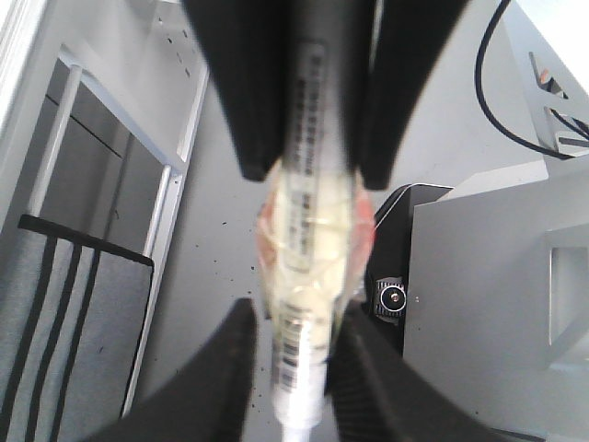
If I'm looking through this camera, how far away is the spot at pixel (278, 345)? 10.1 centimeters.
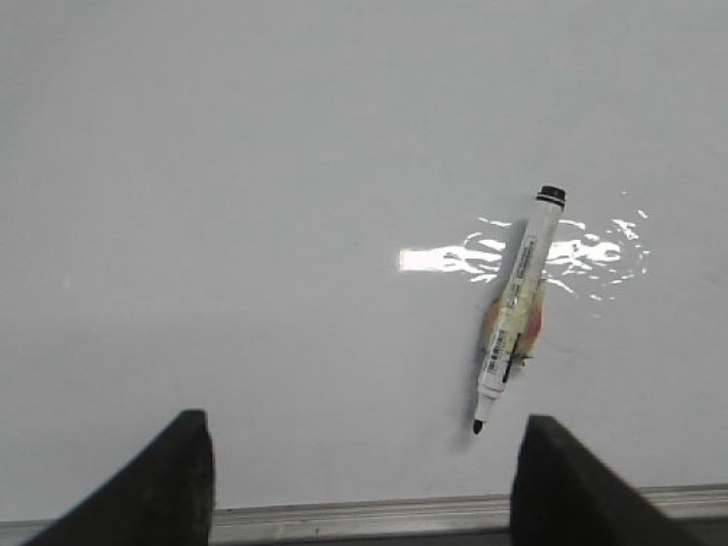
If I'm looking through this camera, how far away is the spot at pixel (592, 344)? 39.8 centimeters.
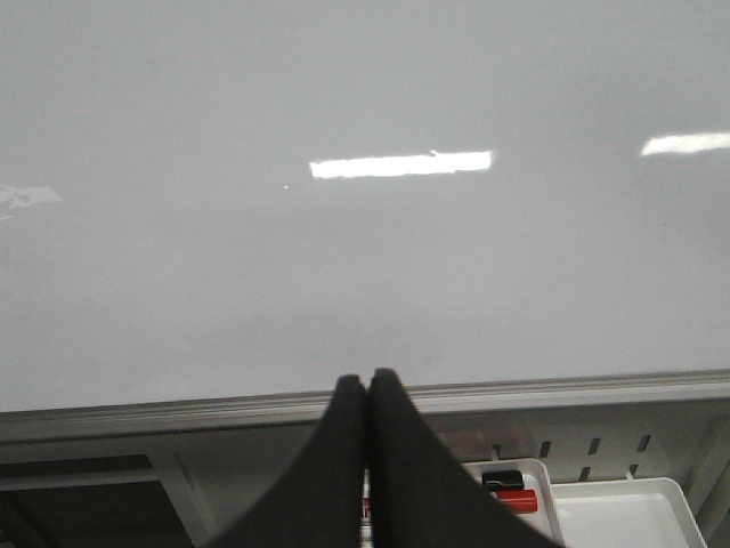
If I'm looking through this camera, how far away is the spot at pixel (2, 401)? 35.0 centimeters.
